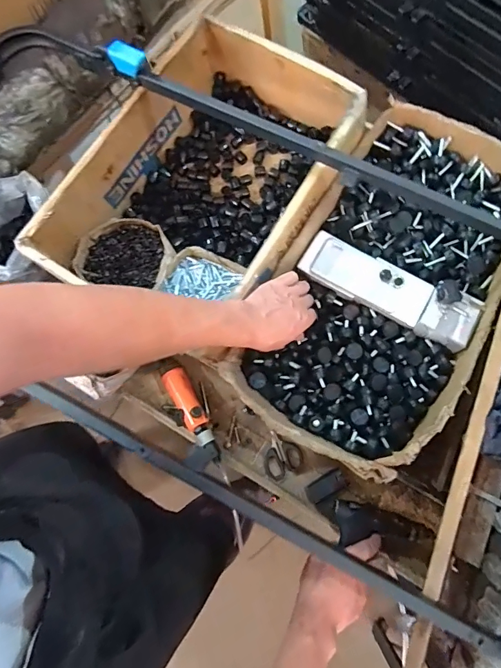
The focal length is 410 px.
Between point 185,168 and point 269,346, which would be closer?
point 269,346

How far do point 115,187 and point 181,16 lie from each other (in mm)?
551

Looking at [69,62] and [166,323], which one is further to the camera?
[69,62]

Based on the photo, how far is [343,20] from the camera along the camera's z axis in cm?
144.7

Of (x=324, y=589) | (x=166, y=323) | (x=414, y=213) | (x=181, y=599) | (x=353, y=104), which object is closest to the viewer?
(x=166, y=323)

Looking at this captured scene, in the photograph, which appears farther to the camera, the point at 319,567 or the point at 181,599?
the point at 181,599

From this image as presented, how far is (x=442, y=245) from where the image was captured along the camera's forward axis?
2.254 feet

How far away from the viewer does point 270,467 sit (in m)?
0.766

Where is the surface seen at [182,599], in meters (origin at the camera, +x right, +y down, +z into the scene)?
(-0.107, 0.471, 0.807)

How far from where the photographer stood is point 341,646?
1565 mm

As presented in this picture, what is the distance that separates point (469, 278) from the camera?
25.25 inches

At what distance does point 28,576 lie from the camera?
1.268 feet

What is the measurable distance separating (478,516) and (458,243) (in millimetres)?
443

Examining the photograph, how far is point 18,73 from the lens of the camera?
71.9 cm

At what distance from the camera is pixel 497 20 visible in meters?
0.942

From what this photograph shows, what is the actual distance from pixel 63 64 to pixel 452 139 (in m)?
0.705

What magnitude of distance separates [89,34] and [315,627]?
3.245 ft

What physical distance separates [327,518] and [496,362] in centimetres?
38.9

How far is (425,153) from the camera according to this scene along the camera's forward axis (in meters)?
0.687

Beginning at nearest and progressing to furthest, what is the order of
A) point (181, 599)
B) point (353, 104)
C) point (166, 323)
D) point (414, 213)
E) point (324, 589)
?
point (166, 323) → point (324, 589) → point (353, 104) → point (414, 213) → point (181, 599)

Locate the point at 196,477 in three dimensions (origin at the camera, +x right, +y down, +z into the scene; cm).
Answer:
(-5.6, 17.0, 53.1)

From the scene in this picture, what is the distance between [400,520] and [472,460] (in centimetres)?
23.0

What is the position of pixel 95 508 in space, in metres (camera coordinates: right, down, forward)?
(-0.221, 0.257, 0.690)
